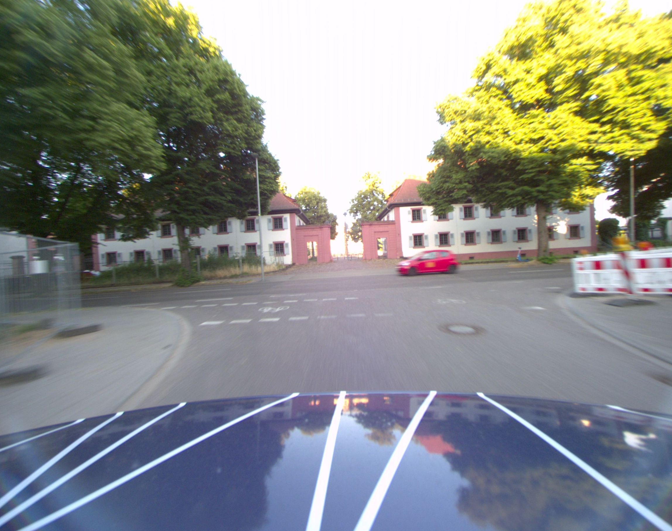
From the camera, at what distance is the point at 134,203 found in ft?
78.7

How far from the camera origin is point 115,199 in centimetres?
2268

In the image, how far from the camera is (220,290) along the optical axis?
49.8 ft

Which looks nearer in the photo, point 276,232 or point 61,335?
point 61,335

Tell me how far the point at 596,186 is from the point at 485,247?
11735mm

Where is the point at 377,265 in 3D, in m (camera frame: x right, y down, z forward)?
(4.03, 0.03, 25.12)

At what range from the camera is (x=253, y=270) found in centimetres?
2310

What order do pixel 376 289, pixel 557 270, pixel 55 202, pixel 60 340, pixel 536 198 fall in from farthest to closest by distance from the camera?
pixel 55 202 → pixel 536 198 → pixel 557 270 → pixel 376 289 → pixel 60 340

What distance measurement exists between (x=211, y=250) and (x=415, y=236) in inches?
931

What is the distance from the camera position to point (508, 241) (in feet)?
99.6

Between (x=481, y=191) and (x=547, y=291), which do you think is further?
(x=481, y=191)

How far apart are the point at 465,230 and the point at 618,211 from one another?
1235 centimetres

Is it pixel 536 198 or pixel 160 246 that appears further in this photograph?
pixel 160 246

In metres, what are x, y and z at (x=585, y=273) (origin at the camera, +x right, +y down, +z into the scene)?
(6.89, 0.21, 7.15)

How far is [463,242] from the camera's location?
99.9 ft

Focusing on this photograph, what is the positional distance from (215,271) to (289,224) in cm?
1002

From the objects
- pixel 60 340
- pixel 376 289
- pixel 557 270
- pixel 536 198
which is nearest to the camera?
pixel 60 340

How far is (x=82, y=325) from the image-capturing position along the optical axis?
314 inches

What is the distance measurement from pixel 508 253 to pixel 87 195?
134ft

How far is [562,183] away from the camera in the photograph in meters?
16.5

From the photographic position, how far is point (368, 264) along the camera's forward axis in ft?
89.3

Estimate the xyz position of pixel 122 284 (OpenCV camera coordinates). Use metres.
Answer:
(-17.67, 1.56, 22.82)

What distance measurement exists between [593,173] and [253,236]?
30996mm
